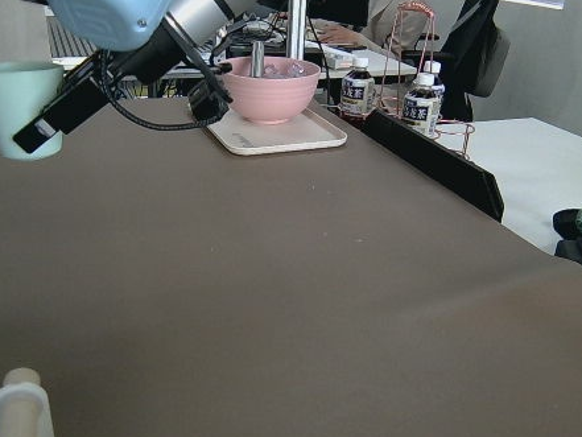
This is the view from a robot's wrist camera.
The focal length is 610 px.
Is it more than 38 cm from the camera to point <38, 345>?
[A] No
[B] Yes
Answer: [B] Yes
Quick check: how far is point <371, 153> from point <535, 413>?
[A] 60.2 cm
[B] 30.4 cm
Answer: [A] 60.2 cm
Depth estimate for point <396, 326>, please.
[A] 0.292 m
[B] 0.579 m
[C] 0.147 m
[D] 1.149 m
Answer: [B] 0.579 m
